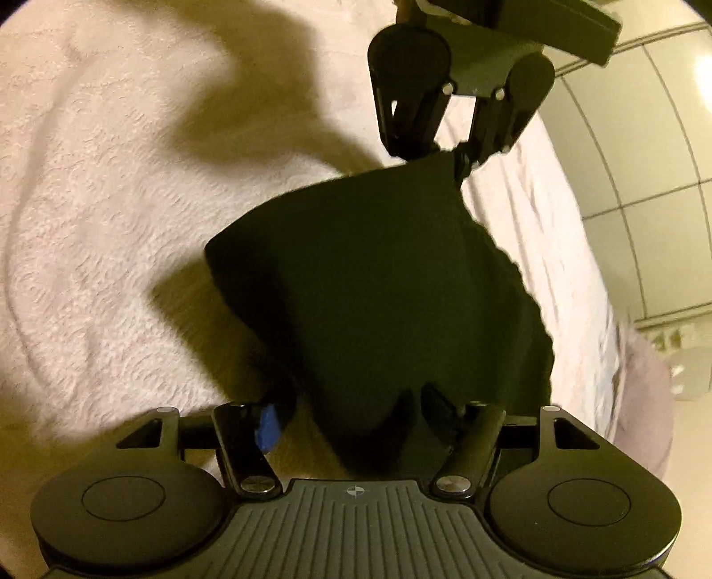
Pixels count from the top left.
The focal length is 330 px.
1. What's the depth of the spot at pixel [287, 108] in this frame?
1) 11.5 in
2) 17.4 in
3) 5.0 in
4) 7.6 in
4) 7.6 in
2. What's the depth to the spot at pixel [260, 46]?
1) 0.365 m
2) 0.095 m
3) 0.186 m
3) 0.186 m
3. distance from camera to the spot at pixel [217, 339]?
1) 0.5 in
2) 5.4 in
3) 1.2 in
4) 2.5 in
2) 5.4 in
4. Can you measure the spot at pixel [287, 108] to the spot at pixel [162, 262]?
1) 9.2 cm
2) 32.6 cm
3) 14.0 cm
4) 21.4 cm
3) 14.0 cm
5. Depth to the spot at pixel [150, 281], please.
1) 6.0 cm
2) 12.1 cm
2) 12.1 cm
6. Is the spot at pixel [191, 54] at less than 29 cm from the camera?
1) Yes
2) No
1) Yes
